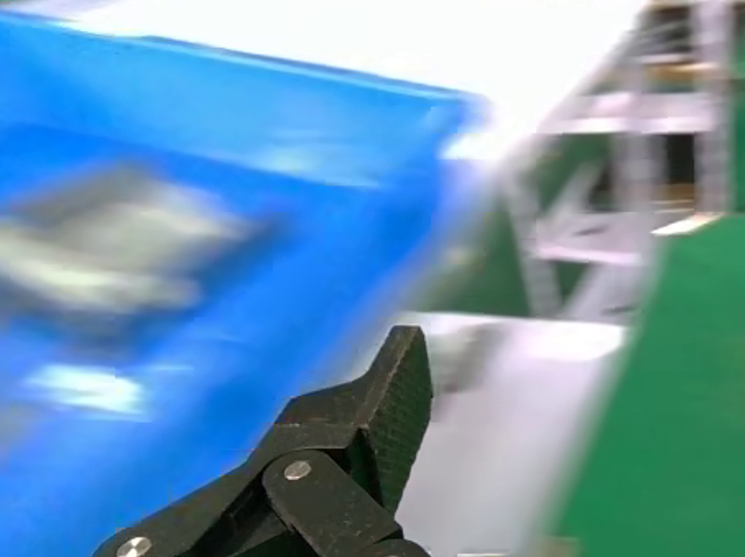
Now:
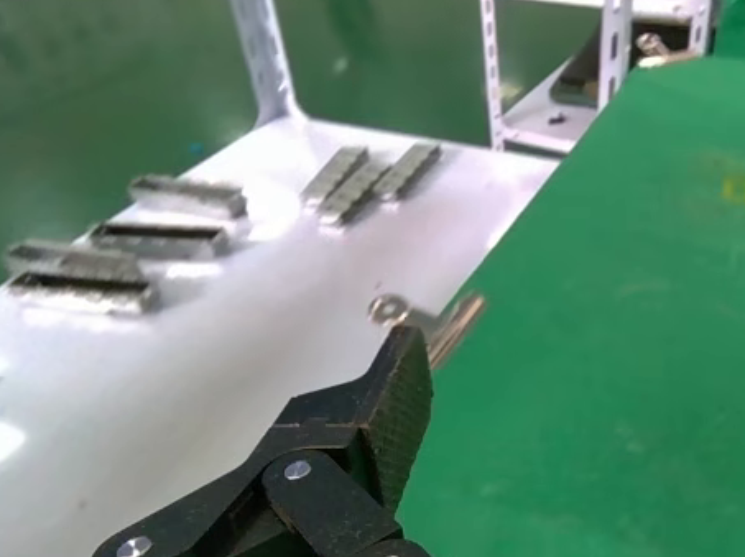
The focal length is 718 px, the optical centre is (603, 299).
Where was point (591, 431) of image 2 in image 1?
out of view
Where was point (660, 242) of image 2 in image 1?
[716, 452]
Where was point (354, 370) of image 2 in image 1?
out of view
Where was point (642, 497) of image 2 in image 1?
out of view
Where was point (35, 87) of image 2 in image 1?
hidden
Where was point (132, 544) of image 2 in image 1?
on the gripper
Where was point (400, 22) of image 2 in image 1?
hidden
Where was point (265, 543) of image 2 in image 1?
on the gripper
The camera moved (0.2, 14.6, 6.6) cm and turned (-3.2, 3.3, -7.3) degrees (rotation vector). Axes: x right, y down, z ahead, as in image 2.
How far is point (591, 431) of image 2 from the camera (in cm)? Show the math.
Same point in image 1: out of view, so can't triangulate
Depth by eye ≈ 40.2 cm
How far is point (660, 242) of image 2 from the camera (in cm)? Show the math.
Same point in image 1: (716, 452)
Lens distortion: small
With the camera's turn undone = (716, 452) rotated by (3.2, -3.3, 7.3) degrees = (656, 420)
Disparity in y = 420 − 242 = 178 px
Pixels from centre = 420 − 299 = 121 px
Depth = (focal length × move down − pixels from centre × move ahead) / disparity = (718 × 14.6 − 121 × 6.6) / 178 = (10482.8 − 798.6) / 178 = 9684.2 / 178 = 54.4 cm
